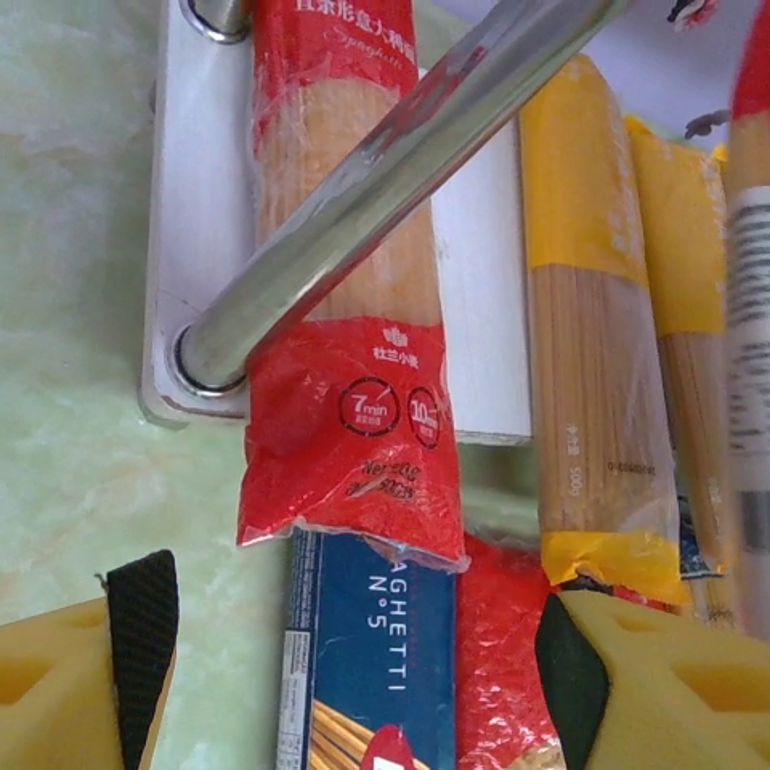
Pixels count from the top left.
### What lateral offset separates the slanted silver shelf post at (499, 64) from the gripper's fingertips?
2.0 centimetres right

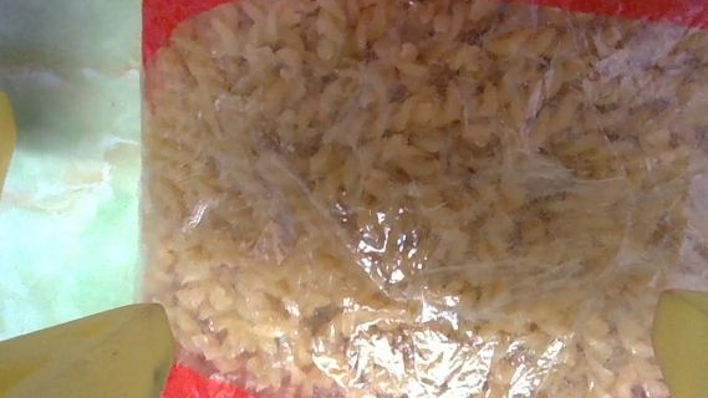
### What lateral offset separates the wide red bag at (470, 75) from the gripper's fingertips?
1.3 centimetres right

